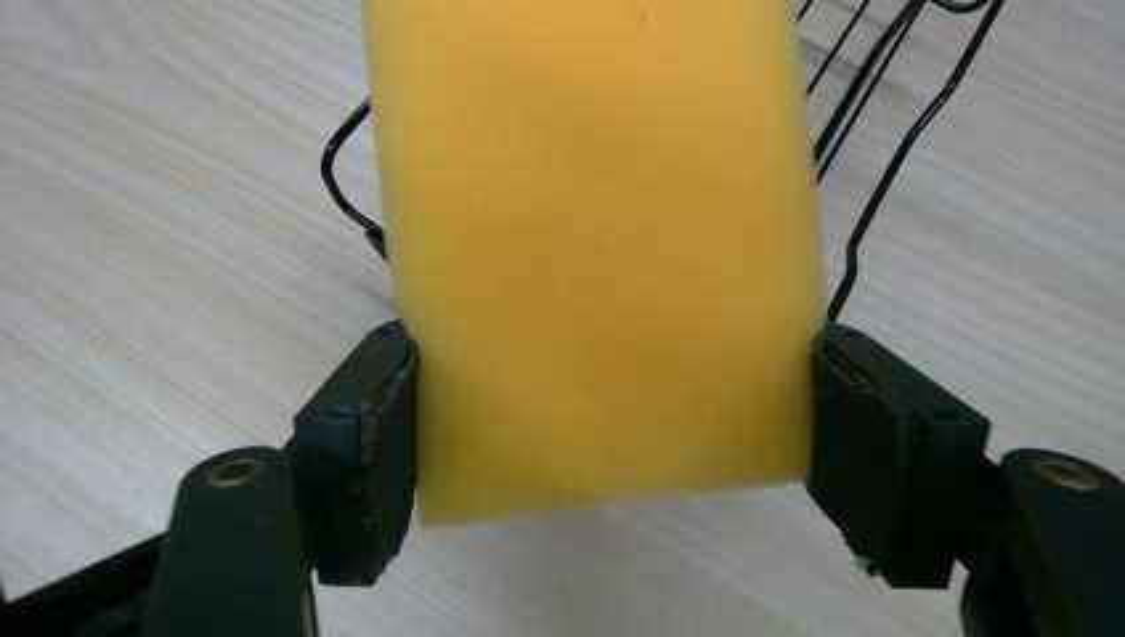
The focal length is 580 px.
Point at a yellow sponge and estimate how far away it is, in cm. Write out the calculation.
Location: (593, 136)
Opposite edges: (392, 263), (816, 216)
Apparent span = sqrt((816 - 392)^2 + (263 - 216)^2) = 427 px
Actual span: about 6.8 cm
Depth = focal length * actual span / apparent span = 580 * 6.8 / 427 = 9.2 cm
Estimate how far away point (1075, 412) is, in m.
0.21
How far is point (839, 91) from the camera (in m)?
0.24
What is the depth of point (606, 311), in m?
0.09
